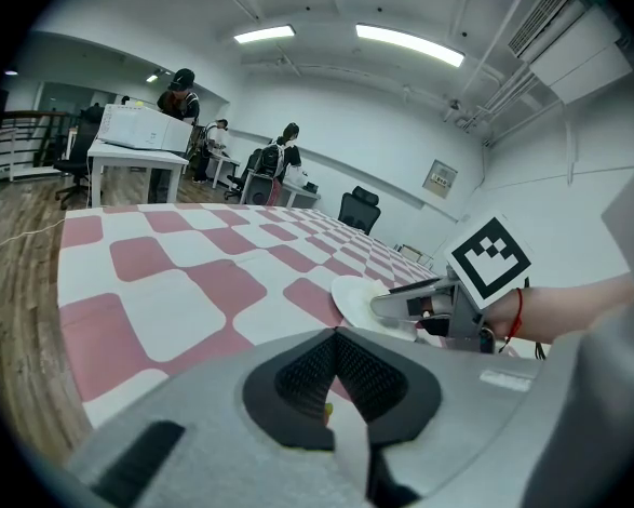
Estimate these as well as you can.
what is distance of point <381, 171> to the camera
Answer: About 2.4 m.
If I drew a straight line from the plate at pixel <352, 297> to point <396, 151>, how long would it be? Not visible? Then just say 'NOT_FOUND'.
Answer: Straight line: 3.0 m.
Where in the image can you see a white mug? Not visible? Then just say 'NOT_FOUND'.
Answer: NOT_FOUND
